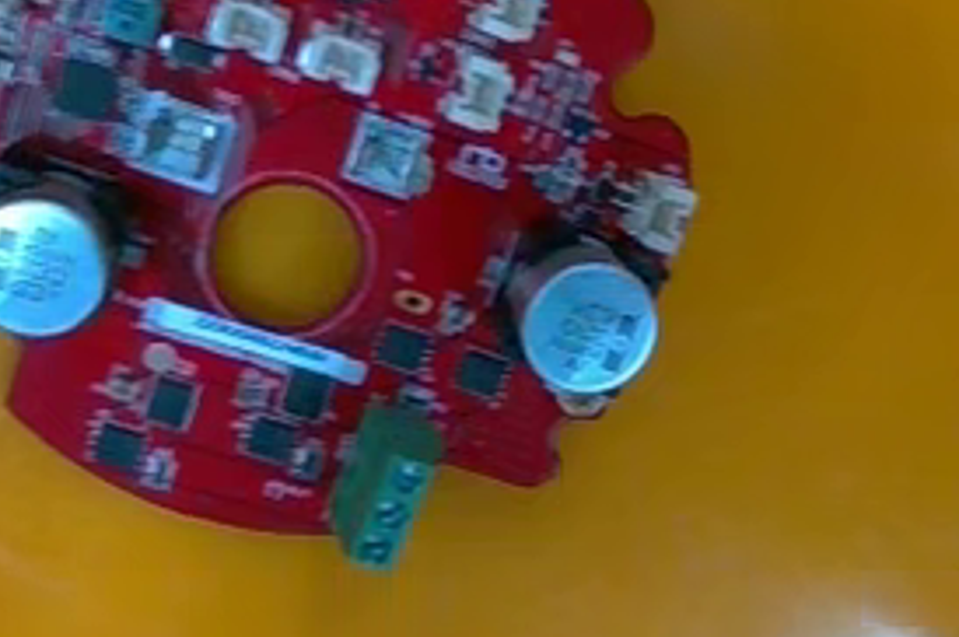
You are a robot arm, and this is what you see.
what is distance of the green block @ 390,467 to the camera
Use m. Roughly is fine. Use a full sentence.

Relative to the camera, the green block @ 390,467 sits at a depth of 0.16 meters.

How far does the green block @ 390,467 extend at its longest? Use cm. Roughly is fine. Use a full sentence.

The longest measurement of the green block @ 390,467 is around 2 centimeters.

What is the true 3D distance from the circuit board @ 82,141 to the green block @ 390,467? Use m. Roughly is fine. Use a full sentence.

The real-world distance between the circuit board @ 82,141 and the green block @ 390,467 is approximately 0.05 meters.

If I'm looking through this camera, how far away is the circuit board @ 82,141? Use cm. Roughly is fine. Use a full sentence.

The distance between the lens and the circuit board @ 82,141 is 16 centimeters.

